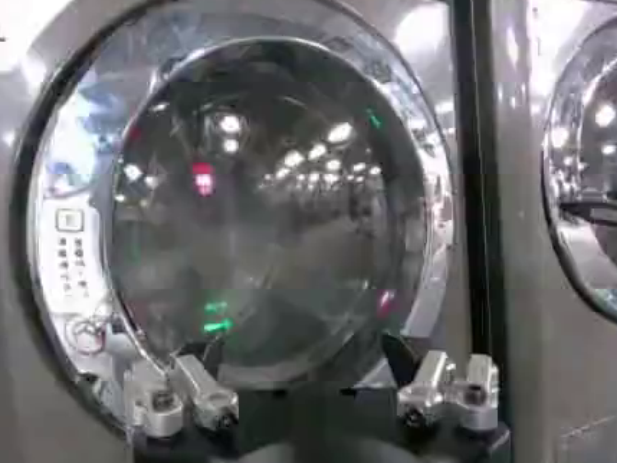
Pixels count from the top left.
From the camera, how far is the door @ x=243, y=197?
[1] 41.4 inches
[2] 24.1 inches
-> 2
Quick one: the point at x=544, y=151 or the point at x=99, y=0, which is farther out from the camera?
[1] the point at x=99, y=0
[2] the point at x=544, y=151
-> 2
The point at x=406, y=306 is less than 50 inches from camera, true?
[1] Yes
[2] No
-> 1
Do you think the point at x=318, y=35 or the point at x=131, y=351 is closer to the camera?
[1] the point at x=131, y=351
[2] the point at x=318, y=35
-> 1
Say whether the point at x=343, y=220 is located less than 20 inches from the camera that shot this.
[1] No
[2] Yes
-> 1
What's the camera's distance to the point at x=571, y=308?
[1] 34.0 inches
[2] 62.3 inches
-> 1
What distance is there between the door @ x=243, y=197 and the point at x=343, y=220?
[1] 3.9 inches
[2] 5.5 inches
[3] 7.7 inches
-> 2
